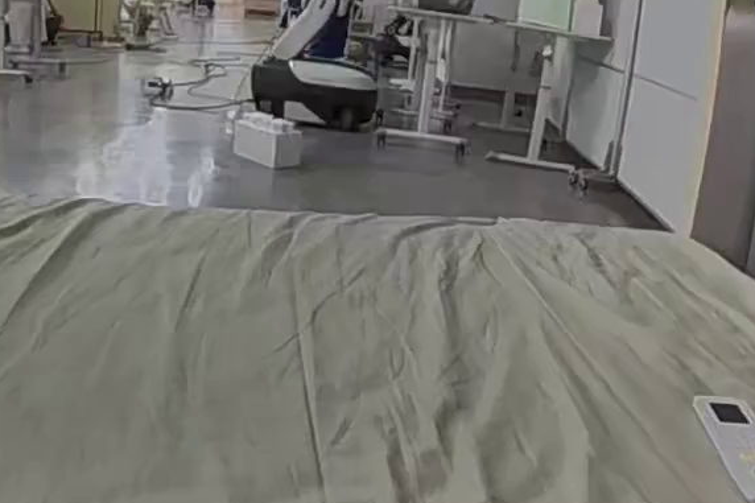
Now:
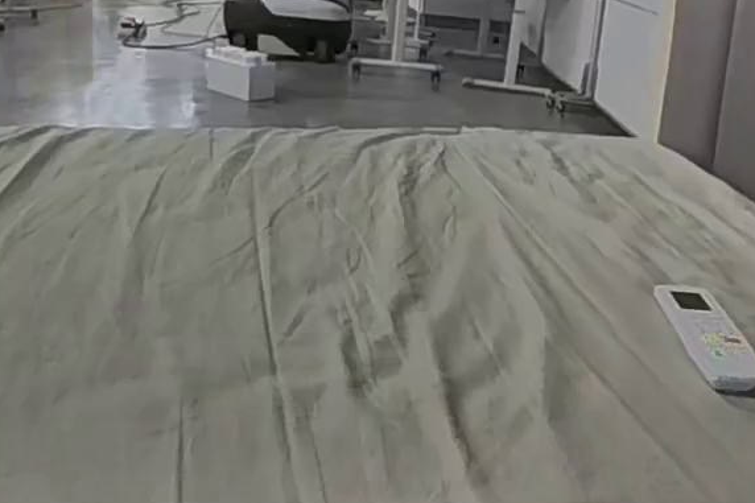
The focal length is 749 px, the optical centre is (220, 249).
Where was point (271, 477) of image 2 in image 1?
out of view
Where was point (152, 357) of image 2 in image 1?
[198, 464]
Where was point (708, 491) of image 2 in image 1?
out of view
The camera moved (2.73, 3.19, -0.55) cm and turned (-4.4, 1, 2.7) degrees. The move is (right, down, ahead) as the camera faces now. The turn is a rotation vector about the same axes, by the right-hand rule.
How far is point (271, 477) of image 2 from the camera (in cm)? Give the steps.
Same point in image 1: out of view, so can't triangulate
Depth by eye: about 38.2 cm
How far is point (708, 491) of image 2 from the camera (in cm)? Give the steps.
Same point in image 1: out of view, so can't triangulate
Depth by eye: about 35.2 cm
